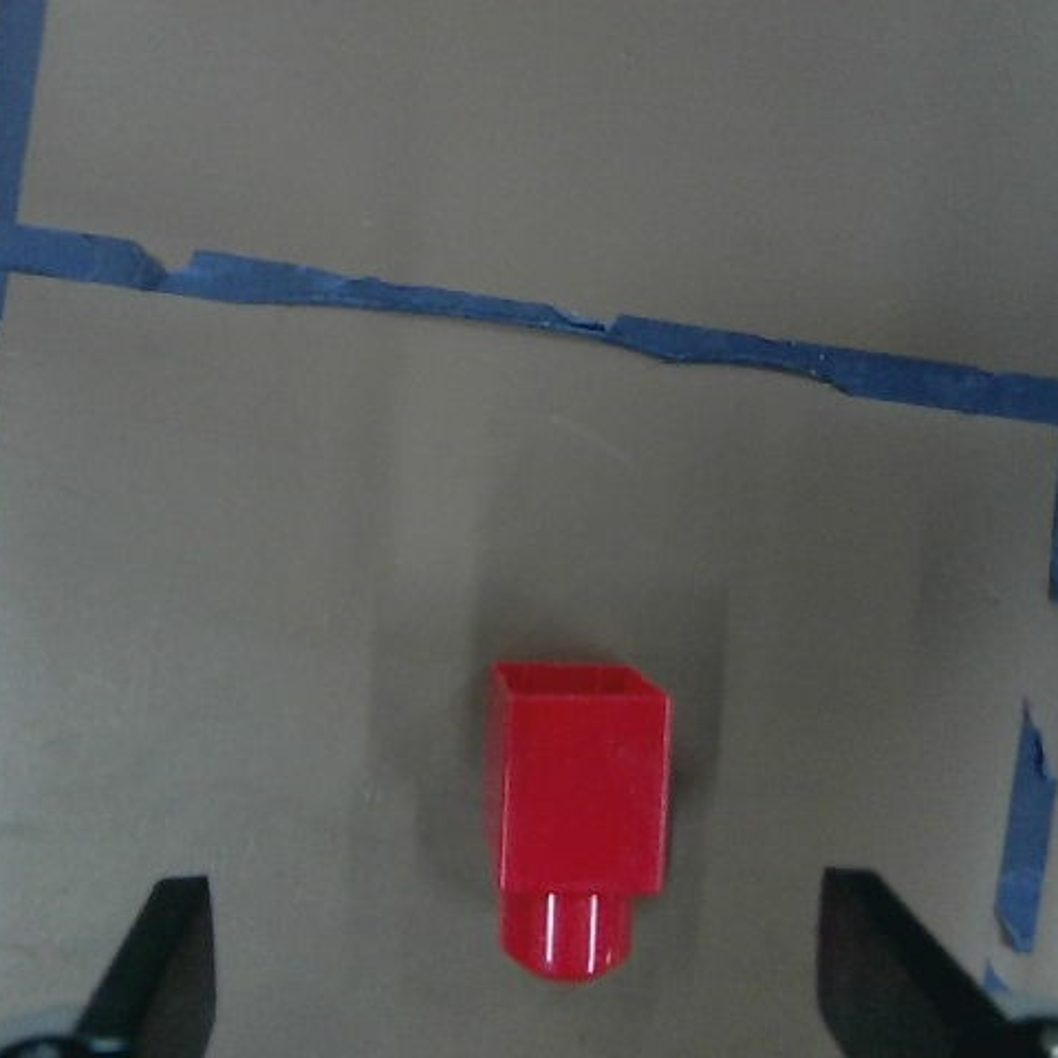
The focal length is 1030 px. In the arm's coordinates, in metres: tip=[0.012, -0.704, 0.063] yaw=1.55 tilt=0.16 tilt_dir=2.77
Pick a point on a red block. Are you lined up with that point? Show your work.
Red block: at (578, 732)
Spot straight below the gripper: (491, 850)
Offset right in the image ≈ 0.016 m
Offset up in the image ≈ 0.021 m
Image right, in the arm's axes = (cos(yaw), sin(yaw)) = (cos(1.55), sin(1.55)) = (0.021, 1.000)
Image up, in the arm's axes = (-sin(yaw), cos(yaw)) = (-1.000, 0.021)
Move = offset right × image right + offset up × image up = 0.016 × (0.021, 1.000) + 0.021 × (-1.000, 0.021) = (-0.021, 0.016) m
Target = tip + move = (0.012, -0.704) + (-0.021, 0.016) = (-0.009, -0.688) m
Distance to move = √((-0.021)² + 0.016²) = 0.026 m
Lined up (within 0.02 m)? 0.026 ≥ 0.02, so no
